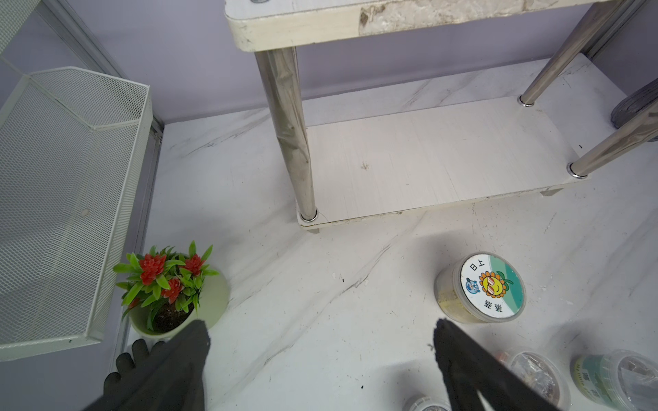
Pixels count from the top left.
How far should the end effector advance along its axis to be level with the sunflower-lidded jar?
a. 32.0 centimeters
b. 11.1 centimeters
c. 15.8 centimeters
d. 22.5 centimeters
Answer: c
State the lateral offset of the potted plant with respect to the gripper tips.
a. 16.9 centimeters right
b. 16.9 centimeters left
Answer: b
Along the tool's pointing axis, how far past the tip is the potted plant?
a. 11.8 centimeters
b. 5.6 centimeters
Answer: a
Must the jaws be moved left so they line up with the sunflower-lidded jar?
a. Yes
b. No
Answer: b
